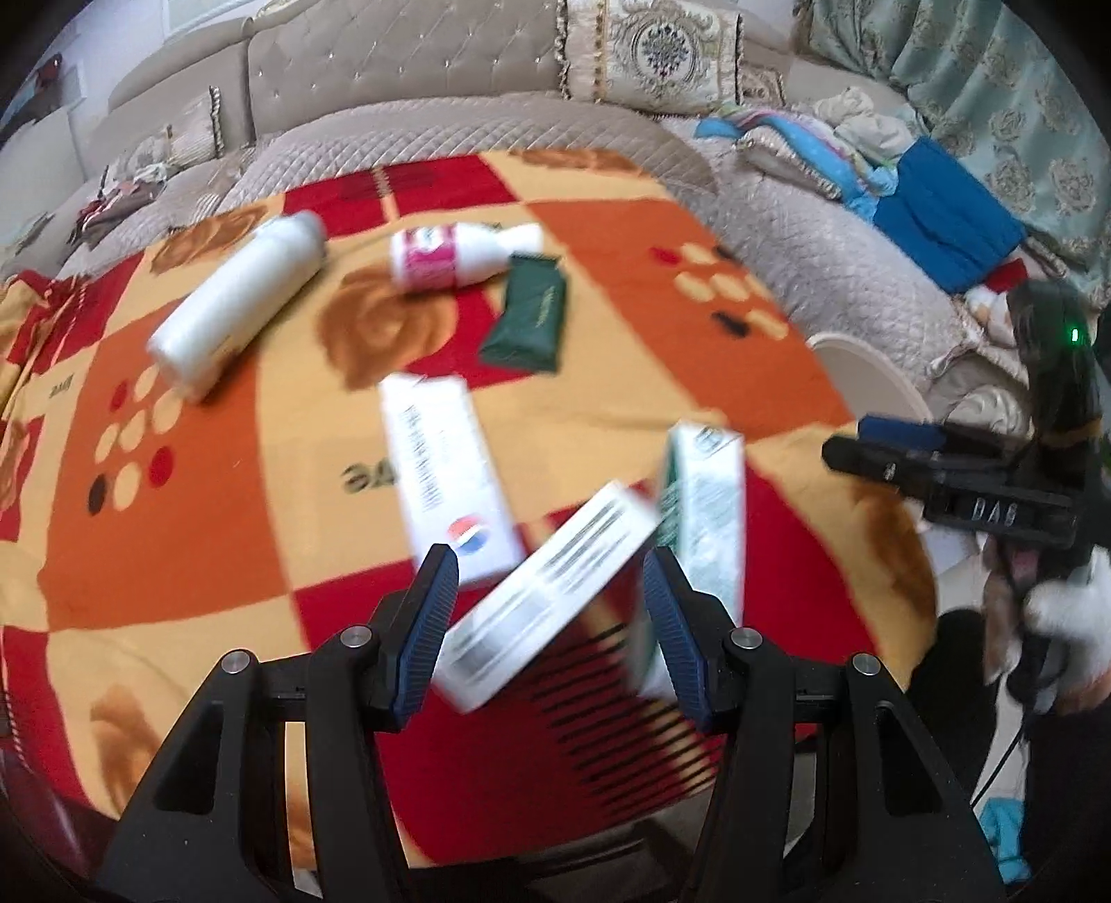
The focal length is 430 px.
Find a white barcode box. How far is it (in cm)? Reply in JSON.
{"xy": [548, 591], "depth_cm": 14.7}
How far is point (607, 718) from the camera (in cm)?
16.5
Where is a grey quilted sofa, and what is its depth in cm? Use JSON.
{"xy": [798, 235], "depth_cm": 80.5}
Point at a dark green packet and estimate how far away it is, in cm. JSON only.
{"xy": [530, 317], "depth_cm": 26.4}
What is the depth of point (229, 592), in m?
0.174
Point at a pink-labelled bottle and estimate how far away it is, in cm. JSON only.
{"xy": [452, 256], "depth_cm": 26.8}
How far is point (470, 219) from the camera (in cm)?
36.0
